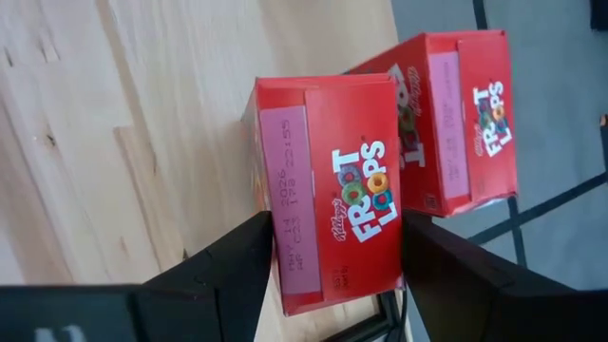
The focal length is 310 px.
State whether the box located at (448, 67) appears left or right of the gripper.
right
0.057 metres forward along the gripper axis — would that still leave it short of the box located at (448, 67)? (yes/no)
no
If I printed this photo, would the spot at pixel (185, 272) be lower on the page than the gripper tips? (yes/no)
yes
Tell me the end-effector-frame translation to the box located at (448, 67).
right by 0.042 metres, up by 0.052 metres, forward by 0.025 metres
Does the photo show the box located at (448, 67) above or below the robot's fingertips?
above
